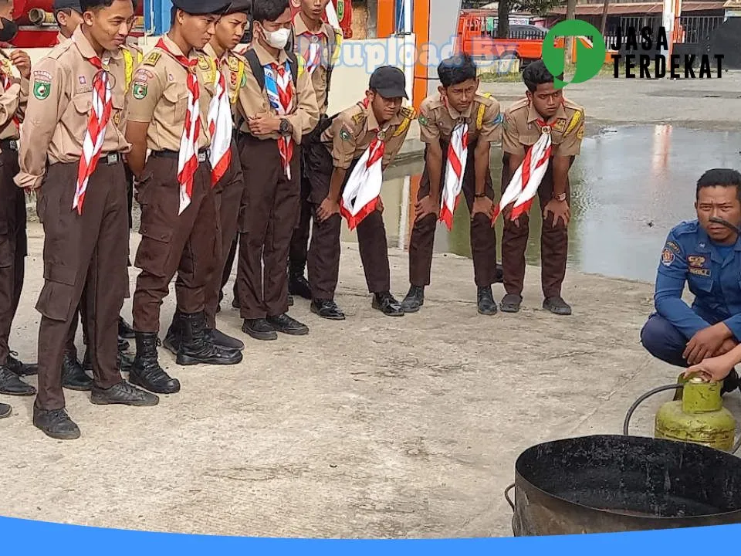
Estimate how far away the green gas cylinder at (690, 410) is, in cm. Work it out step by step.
Edges: (654, 423), (736, 423)
Real size ~ 27.4 cm
Apparent size = 736 - 654 = 82 px
Focal length ~ 1110 px
Depth = focal length * real size / apparent size = 1110 * 27.4 / 82 = 370.9 cm
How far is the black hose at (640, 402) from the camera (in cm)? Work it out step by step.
Edges: (622, 433), (680, 383)
Real size ~ 24.4 cm
Apparent size = sqrt((680 - 622)**2 + (433 - 383)**2) = 77 px
Depth = focal length * real size / apparent size = 1110 * 24.4 / 77 = 351.7 cm
